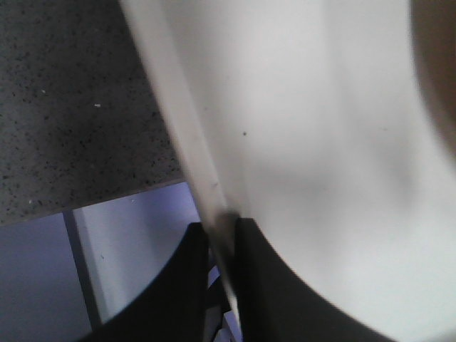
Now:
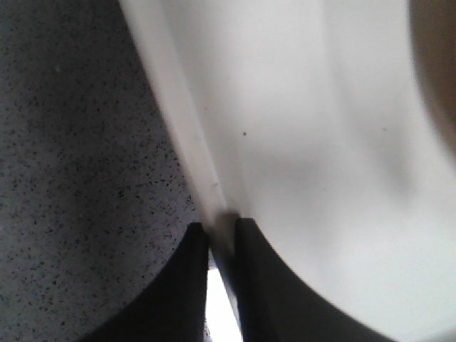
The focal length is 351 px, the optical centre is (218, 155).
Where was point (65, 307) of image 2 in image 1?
[50, 100]
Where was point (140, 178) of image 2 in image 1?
out of view
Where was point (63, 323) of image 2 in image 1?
[46, 116]
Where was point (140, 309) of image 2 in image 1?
on the gripper
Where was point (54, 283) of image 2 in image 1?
[39, 74]
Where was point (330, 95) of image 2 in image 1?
out of view
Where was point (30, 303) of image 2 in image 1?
[13, 93]
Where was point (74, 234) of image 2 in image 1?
[62, 26]
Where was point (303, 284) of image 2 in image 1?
on the gripper
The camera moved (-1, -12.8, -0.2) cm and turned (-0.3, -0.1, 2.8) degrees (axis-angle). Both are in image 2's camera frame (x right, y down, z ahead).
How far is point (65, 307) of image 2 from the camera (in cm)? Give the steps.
Match in image 1: (50, 100)
Lens distortion: small
Without the rotation = (50, 100) rotated by (0.3, 0.1, -2.8) degrees = (48, 106)
Disparity in y = 106 − 307 = -201 px
Pixels from centre = 106 − 155 = -49 px
Depth = (focal length × move down − pixels from centre × move ahead) / disparity = (351 × (-12.8) − (-49) × (-0.2)) / (-201) = (-4492.8 − 9.8) / (-201) = -4502.6 / (-201) = 22.4 cm
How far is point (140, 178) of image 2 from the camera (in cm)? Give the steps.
Match in image 1: out of view, so can't triangulate
Estimated depth ≈ 22.8 cm
